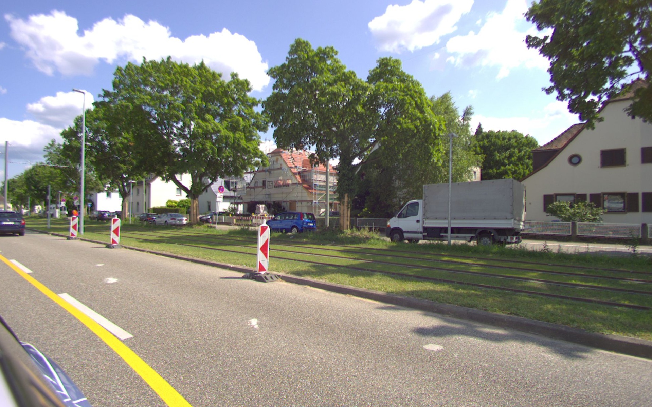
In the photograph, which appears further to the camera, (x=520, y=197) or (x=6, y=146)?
(x=6, y=146)

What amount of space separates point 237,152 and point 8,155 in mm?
34142

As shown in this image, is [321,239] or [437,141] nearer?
[437,141]

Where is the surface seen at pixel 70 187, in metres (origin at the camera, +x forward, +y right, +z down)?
(54.64, -40.41, -2.35)

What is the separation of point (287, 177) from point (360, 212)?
1250 centimetres

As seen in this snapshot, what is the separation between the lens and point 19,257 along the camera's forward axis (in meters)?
10.3

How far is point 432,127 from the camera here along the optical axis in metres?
15.4

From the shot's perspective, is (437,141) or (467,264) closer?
(467,264)

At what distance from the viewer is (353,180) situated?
1895 centimetres

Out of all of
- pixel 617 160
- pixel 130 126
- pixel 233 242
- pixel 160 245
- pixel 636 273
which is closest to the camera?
pixel 636 273

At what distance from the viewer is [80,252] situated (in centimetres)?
1205

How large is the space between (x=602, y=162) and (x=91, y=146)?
46.1 metres

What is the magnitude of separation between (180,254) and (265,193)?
110ft

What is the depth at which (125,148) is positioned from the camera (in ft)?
130

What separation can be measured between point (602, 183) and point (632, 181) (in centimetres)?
142

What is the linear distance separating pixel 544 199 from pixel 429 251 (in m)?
16.4

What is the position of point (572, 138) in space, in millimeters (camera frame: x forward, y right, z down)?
(23095, 17132, -4252)

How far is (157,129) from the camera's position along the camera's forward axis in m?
33.4

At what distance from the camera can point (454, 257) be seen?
1153 centimetres

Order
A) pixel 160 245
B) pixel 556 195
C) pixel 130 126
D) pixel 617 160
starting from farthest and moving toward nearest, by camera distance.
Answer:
pixel 130 126 > pixel 556 195 > pixel 617 160 > pixel 160 245

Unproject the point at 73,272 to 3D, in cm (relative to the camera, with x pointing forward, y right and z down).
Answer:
(786, -575, 159)

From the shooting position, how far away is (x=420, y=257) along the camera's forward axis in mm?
11549

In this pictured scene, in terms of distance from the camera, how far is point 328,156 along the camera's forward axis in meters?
20.6
